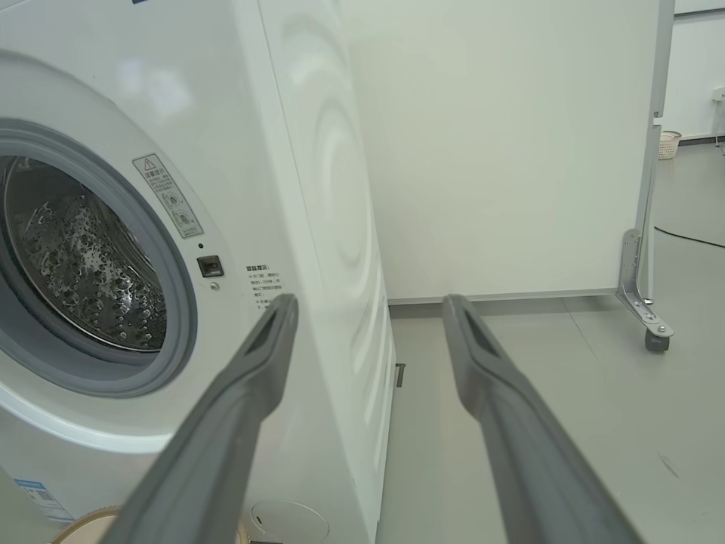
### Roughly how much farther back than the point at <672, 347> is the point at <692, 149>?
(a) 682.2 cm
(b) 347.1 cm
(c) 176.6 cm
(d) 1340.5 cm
c

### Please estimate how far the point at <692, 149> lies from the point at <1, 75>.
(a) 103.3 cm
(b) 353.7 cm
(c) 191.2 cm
b

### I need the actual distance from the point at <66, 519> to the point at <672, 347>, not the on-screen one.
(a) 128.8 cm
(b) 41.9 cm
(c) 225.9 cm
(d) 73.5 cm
a

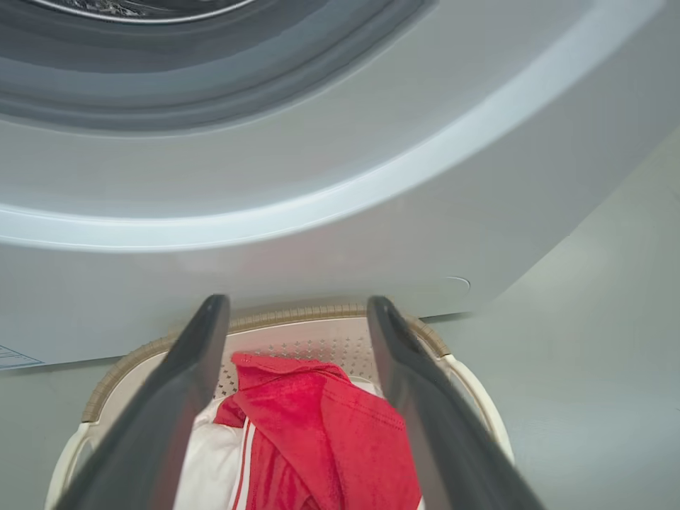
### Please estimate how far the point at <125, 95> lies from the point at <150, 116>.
1.5 cm

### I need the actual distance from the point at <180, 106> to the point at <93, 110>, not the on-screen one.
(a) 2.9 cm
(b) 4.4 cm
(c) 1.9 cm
b

